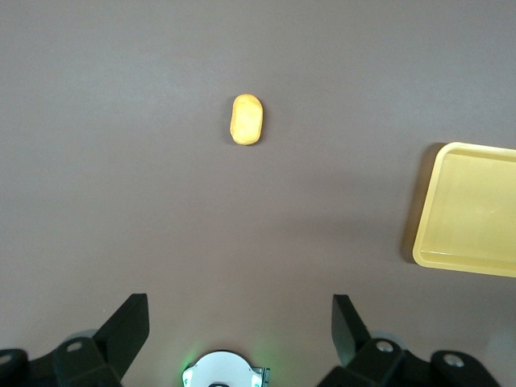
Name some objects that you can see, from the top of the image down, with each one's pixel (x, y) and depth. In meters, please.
1. yellow soap bar: [246, 122], 0.568 m
2. yellow plastic tray: [468, 223], 0.654 m

